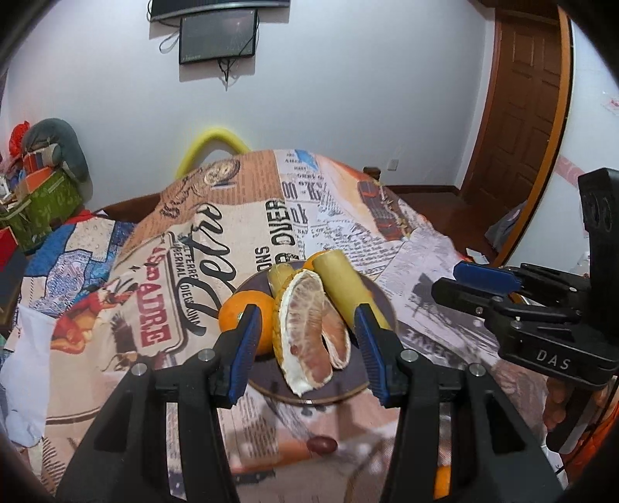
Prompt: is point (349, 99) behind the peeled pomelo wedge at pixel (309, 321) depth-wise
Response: Yes

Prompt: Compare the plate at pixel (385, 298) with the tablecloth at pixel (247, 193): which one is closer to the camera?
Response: The plate

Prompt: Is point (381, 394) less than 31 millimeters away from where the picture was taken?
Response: No

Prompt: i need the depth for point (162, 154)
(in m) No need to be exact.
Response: 1.12 meters

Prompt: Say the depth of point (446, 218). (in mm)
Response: 1679 millimeters

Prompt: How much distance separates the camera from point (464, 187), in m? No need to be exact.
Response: 1.90 meters

